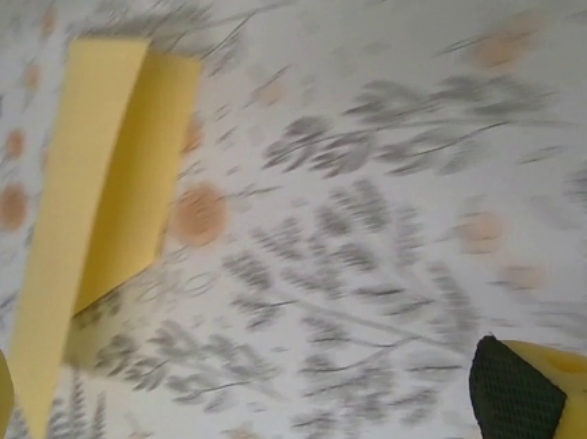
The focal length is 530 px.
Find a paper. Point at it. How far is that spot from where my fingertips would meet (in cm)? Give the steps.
Where the fingertips would meet: pixel (245, 367), depth ≈ 9.3 cm
Paper: pixel (133, 156), depth ≈ 27.1 cm
Ahead = object depth - fingertip depth = 27.1 - 9.3 = 17.8 cm
Right of the fingertips ≈ -5.5 cm
Down from the fingertips ≈ -4.1 cm
Straight-line distance = sqrt(ahead^2 + right^2 + down^2) = sqrt(17.8^2 + (-5.5)^2 + (-4.1)^2) = 19.1 cm
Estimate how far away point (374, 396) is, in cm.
19.3
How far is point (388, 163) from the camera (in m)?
0.197
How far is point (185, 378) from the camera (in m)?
0.241
